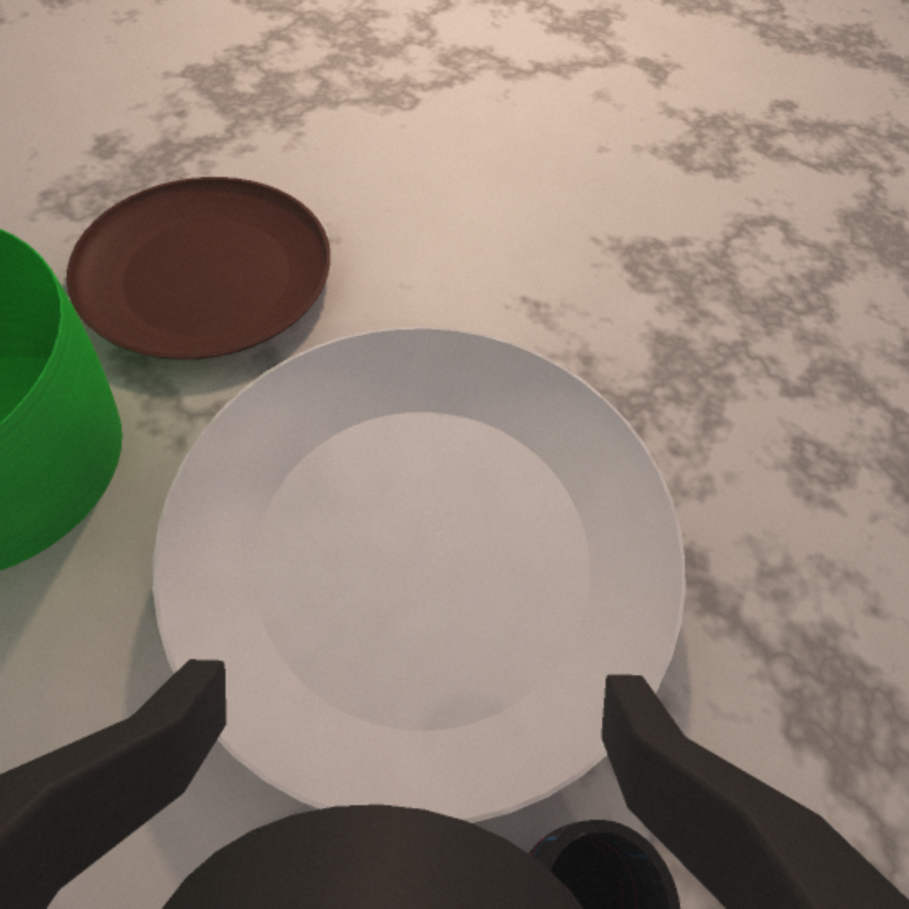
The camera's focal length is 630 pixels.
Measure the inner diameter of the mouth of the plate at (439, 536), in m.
0.261
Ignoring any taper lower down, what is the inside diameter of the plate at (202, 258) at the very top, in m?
0.167
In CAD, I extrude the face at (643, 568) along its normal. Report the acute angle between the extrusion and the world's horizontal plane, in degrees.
48
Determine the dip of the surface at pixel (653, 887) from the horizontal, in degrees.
88
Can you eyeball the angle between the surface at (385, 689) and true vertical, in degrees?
90
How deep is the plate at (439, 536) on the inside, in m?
0.034
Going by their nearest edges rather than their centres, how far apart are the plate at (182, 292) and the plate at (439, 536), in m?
0.042
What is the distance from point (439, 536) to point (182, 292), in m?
0.249
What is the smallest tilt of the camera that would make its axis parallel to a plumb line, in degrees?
30
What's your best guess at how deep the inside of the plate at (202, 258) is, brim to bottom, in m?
0.014
